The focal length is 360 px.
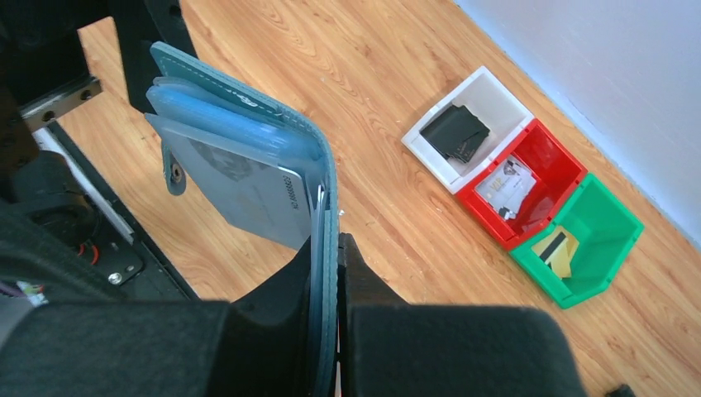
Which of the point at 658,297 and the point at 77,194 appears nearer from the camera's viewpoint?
the point at 77,194

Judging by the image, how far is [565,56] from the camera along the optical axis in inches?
25.27

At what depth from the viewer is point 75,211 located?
0.357 meters

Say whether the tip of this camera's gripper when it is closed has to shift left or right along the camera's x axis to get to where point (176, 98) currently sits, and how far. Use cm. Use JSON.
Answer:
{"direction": "left", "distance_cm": 5.2}

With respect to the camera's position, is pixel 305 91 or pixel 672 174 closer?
pixel 305 91

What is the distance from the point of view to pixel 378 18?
0.663 metres

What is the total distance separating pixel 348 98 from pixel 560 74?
1.358 feet

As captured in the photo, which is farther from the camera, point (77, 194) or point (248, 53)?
point (248, 53)

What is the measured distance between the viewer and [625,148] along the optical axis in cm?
66.7

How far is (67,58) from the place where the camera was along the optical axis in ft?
0.542

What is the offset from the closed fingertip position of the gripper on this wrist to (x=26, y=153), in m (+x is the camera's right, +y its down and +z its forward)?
(-0.136, -0.038, 0.006)

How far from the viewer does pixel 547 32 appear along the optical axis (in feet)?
2.100

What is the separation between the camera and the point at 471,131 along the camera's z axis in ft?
1.975

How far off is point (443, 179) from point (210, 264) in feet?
1.189

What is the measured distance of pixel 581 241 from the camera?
1.986 feet

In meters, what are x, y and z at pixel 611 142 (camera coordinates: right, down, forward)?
(0.508, -0.103, 0.677)

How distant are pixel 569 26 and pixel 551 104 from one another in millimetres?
143

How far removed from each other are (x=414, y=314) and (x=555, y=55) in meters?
0.776

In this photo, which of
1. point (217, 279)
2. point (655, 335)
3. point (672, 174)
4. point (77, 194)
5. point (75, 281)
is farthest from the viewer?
point (672, 174)

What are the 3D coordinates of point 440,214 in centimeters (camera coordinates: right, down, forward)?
(14.9, 2.9, 56.9)

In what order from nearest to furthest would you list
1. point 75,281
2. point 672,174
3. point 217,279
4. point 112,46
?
1. point 75,281
2. point 217,279
3. point 112,46
4. point 672,174

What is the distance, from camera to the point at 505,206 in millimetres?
584

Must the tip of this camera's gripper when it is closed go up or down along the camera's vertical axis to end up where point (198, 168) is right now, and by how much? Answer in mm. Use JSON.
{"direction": "up", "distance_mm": 31}

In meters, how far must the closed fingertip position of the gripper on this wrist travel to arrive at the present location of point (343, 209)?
0.388

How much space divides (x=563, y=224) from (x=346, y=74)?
17.90 inches

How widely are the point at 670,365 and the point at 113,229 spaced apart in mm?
868

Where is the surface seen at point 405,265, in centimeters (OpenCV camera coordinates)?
(8.7, 10.3, 53.2)
